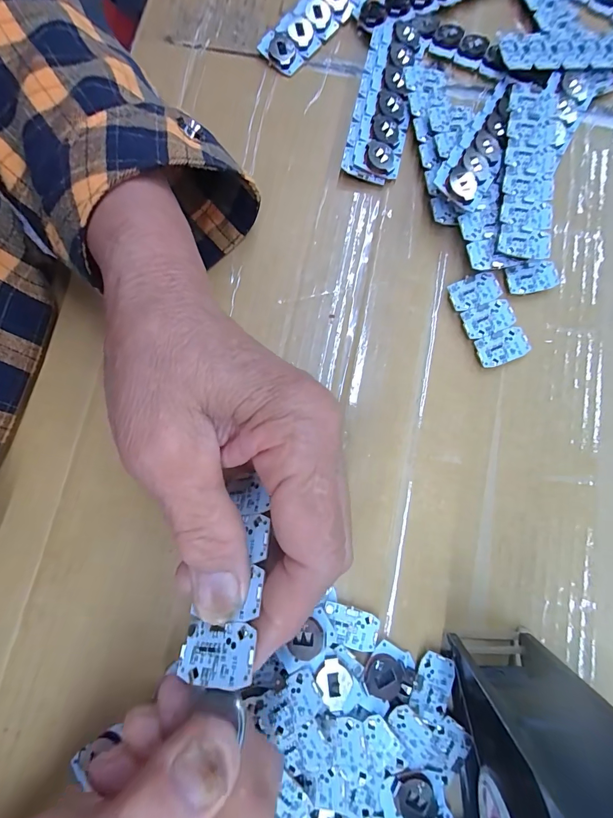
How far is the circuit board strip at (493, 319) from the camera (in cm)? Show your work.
Edges: (468, 275), (511, 362)
Actual span ≈ 5.6 cm
Span in pixels = sqrt((511 - 468)^2 + (362 - 275)^2) = 97 px
Focal length ≈ 370 px
Distance = focal length * actual span / span in pixels = 370 * 5.6 / 97 = 21.4 cm
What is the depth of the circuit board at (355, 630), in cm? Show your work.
Edges: (324, 609), (380, 624)
Actual span ≈ 2.9 cm
Span in pixels = sqrt((380 - 324)^2 + (624 - 609)^2) = 58 px
Distance = focal length * actual span / span in pixels = 370 * 2.9 / 58 = 18.5 cm
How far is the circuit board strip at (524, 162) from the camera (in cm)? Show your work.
Edges: (537, 92), (522, 259)
Actual span ≈ 9.8 cm
Span in pixels = sqrt((537 - 522)^2 + (259 - 92)^2) = 168 px
Distance = focal length * actual span / span in pixels = 370 * 9.8 / 168 = 21.6 cm
